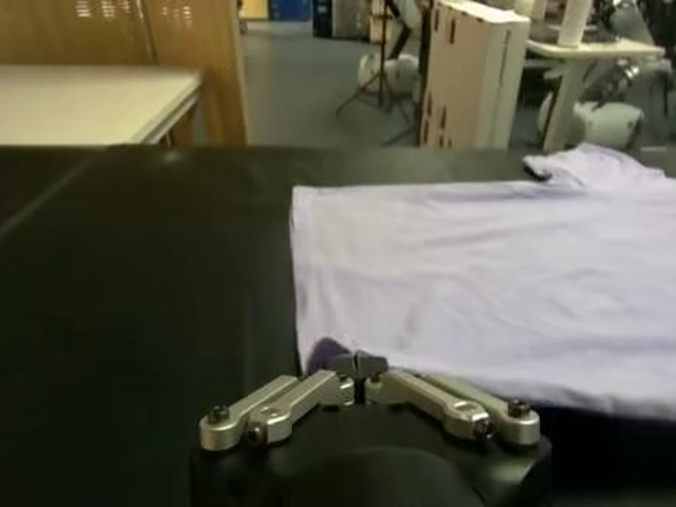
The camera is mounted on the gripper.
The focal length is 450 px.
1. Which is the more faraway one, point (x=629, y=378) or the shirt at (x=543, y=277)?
the shirt at (x=543, y=277)
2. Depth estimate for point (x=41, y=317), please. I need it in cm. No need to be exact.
approx. 39 cm
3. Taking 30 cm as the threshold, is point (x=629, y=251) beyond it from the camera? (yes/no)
yes
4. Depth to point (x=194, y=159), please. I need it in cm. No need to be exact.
approx. 66 cm
